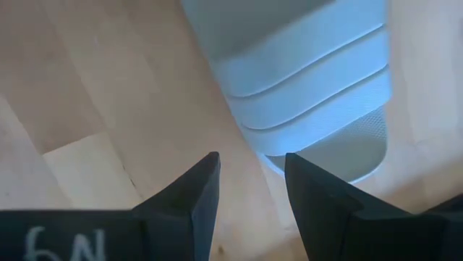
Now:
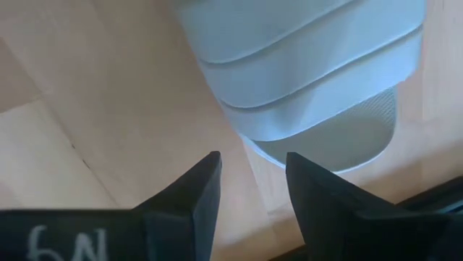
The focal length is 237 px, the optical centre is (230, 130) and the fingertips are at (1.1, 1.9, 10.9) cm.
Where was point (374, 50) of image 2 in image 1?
[356, 82]
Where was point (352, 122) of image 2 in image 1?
[348, 142]
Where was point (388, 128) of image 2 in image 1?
[381, 145]
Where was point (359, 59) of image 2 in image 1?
[346, 89]
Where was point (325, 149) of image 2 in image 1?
[330, 164]
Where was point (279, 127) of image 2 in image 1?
[287, 143]
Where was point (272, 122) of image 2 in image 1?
[282, 139]
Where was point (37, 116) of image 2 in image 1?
[100, 145]
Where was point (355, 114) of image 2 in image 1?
[349, 133]
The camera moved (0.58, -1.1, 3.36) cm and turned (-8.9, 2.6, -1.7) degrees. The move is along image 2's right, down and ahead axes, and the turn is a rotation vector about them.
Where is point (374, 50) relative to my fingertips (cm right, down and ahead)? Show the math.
Match in image 1: (356, 82)
Lens distortion: small
Without the rotation = (356, 82) rotated by (8.9, -2.6, 1.7) degrees = (350, 48)
Disparity in x = 350 - 374 = -24 px
Pixels from centre = 350 - 230 = 120 px
Depth = (focal length · move right - pixels from centre · move ahead) / disparity = (237 · 0.58 - 120 · 3.36) / (-24) = (137.46 - 403.2) / (-24) = -265.74 / (-24) = 11.1 cm
Right of the camera = (x - centre x) · depth / focal length = (374 - 230) · 11.1 / 237 = 6.7 cm
Down from the camera = (y - centre y) · depth / focal length = (50 - 130) · 11.1 / 237 = -3.7 cm
From the fingertips = (right, down, depth) - fingertips = (6.7, -3.7, 11.1) - (1.1, 1.9, 10.9) = (5.6, -5.6, 0.2) cm
Between the fingers? no
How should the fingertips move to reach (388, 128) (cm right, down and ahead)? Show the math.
Match in image 1: (381, 145)
Lens distortion: small
Without the rotation = (381, 145) rotated by (8.9, -2.6, 1.7) degrees = (366, 112)
Disparity in x = 366 - 388 = -22 px
Pixels from centre = 366 - 230 = 136 px
Depth = (focal length · move right - pixels from centre · move ahead) / disparity = (237 · 0.58 - 136 · 3.36) / (-22) = (137.46 - 456.96) / (-22) = -319.5 / (-22) = 14.5 cm
Right of the camera = (x - centre x) · depth / focal length = (388 - 230) · 14.5 / 237 = 9.7 cm
Down from the camera = (y - centre y) · depth / focal length = (128 - 130) · 14.5 / 237 = -0.1 cm
From the fingertips = (right, down, depth) - fingertips = (9.7, -0.1, 14.5) - (1.1, 1.9, 10.9) = (8.6, -2.0, 3.6) cm
Between the fingers? no
